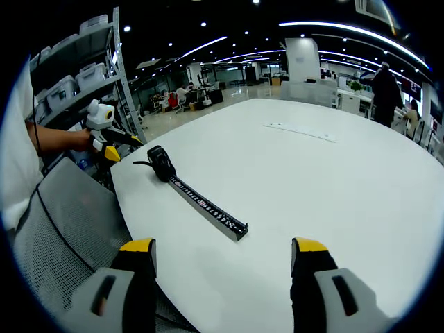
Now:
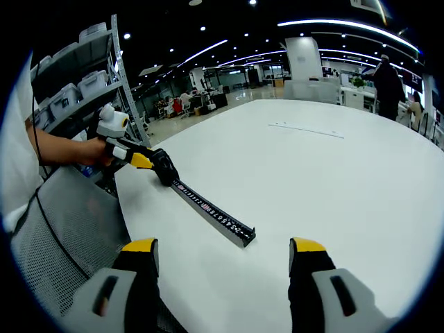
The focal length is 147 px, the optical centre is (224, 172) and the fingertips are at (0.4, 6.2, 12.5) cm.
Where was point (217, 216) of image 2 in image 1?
[213, 211]
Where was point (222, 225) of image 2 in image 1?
[217, 220]
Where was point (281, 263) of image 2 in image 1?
[274, 256]
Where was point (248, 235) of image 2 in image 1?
[241, 230]
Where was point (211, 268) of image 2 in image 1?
[207, 260]
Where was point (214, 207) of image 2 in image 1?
[210, 203]
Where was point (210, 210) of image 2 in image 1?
[206, 206]
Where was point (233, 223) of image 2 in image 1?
[228, 218]
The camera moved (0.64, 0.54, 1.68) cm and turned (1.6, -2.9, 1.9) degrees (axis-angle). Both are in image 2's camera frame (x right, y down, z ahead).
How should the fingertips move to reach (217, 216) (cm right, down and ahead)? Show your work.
Same point in image 1: (213, 211)
Lens distortion: small
With the camera's turn undone = (213, 211) rotated by (-1.6, 2.9, -1.9) degrees = (222, 216)
Parallax in x = 222 − 217 = 5 px, too small to triangulate
Depth ≈ 22.9 cm
Right of the camera ≈ -1.2 cm
Down from the camera ≈ 7.1 cm
From the fingertips = (right, down, depth) − fingertips = (-1.2, 7.1, 22.9) − (0.4, 6.2, 12.5) = (-1.6, 0.9, 10.4) cm
Would the fingertips close on that exact spot? no
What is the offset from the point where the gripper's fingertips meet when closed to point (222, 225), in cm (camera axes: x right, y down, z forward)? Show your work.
Same point in image 1: (217, 220)
Lens distortion: small
With the camera's turn undone = (217, 220) rotated by (-1.6, 2.9, -1.9) degrees = (226, 225)
Parallax in x = 226 − 222 = 4 px, too small to triangulate
Depth ≈ 21.3 cm
Right of the camera ≈ -0.4 cm
Down from the camera ≈ 8.1 cm
From the fingertips = (right, down, depth) − fingertips = (-0.4, 8.1, 21.3) − (0.4, 6.2, 12.5) = (-0.8, 1.9, 8.8) cm
Would the fingertips close on that exact spot? no
